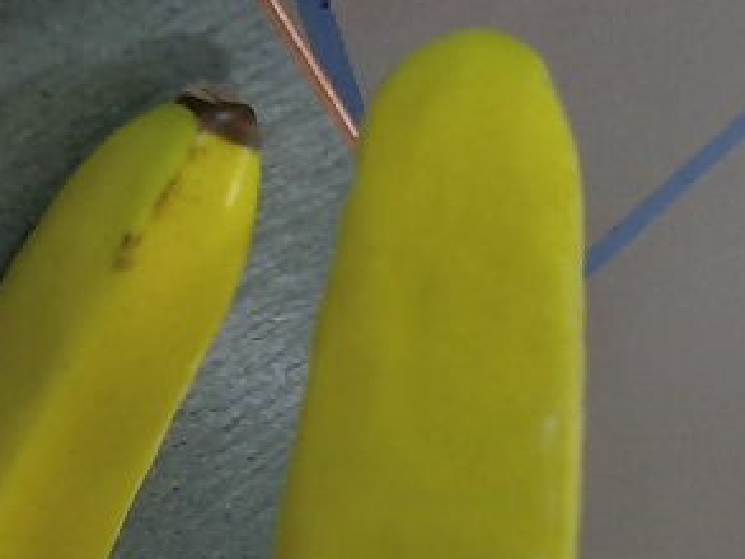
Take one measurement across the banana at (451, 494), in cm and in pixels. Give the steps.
Real size ≈ 3.4 cm
Endpoints: (286, 493), (578, 496)
Size in pixels = √((578 - 286)² + (496 - 493)²) = 292 px
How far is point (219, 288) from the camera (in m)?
0.222
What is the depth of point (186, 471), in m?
0.273
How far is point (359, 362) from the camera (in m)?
0.139
